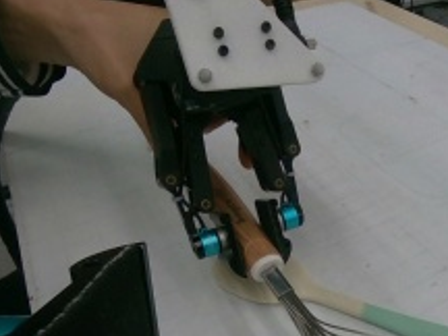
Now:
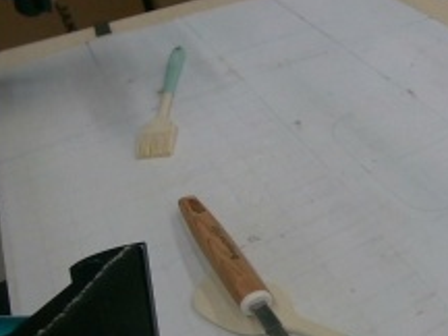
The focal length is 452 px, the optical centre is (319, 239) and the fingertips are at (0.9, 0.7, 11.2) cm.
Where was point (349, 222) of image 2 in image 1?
[361, 207]
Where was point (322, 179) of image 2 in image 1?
[332, 169]
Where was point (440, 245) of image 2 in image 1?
out of view
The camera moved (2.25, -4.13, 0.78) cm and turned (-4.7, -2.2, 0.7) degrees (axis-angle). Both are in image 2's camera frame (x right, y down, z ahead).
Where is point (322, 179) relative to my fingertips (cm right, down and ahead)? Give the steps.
Same point in image 1: (332, 169)
Lens distortion: small
Corrected for the turn = (332, 169) rotated by (4.7, 2.2, -0.7) degrees = (349, 130)
Disparity in y = 130 - 179 = -49 px
Pixels from centre = 130 - 239 = -109 px
Depth = (focal length * move down - pixels from centre * move ahead) / disparity = (452 * (-4.13) - (-109) * 0.78) / (-49) = (-1866.76 - (-85.02)) / (-49) = -1781.74 / (-49) = 36.4 cm
Right of the camera = (x - centre x) * depth / focal length = (322 - 319) * 36.4 / 452 = 0.2 cm
Down from the camera = (y - centre y) * depth / focal length = (179 - 239) * 36.4 / 452 = -4.8 cm
Offset = (right, down, depth) - fingertips = (0.2, -4.8, 36.4) - (0.9, 0.7, 11.2) = (-0.7, -5.5, 25.2) cm
Between the fingers? no
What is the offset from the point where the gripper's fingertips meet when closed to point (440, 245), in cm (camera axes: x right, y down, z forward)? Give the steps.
Same point in image 1: out of view, so can't triangulate
Depth by eye: about 31.4 cm
Right of the camera = (x - centre x) * depth / focal length = (440 - 319) * 31.4 / 452 = 8.4 cm
Down from the camera = (y - centre y) * depth / focal length = (245 - 239) * 31.4 / 452 = 0.4 cm
Offset = (right, down, depth) - fingertips = (8.4, 0.4, 31.4) - (0.9, 0.7, 11.2) = (7.5, -0.3, 20.2) cm
Between the fingers? no
